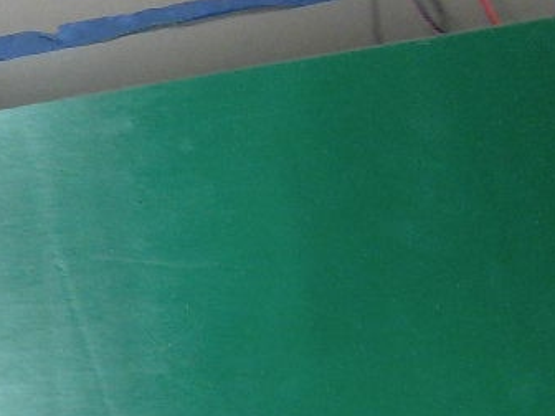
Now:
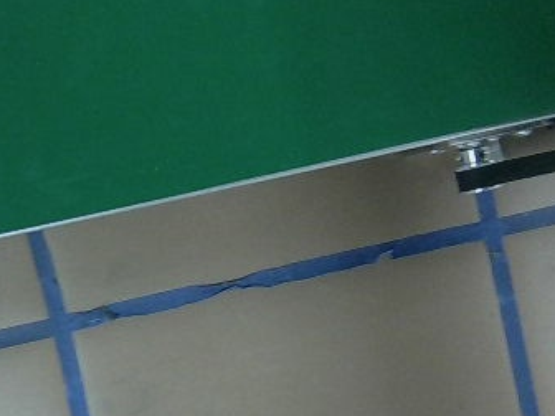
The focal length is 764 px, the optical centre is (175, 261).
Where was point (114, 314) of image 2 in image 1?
out of view
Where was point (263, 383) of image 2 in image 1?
out of view
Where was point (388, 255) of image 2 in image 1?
out of view
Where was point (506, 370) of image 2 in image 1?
out of view
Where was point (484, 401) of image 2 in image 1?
out of view
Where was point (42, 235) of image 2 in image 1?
out of view
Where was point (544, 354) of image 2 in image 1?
out of view
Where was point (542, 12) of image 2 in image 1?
out of view
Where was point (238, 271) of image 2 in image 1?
out of view
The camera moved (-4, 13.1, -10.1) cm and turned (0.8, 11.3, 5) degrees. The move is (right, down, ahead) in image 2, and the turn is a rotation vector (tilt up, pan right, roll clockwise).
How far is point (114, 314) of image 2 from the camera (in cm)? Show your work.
Same point in image 1: out of view, so can't triangulate
Depth by eye ≈ 41.2 cm
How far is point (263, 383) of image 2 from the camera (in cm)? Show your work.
Same point in image 1: out of view, so can't triangulate
Depth by eye ≈ 41.7 cm
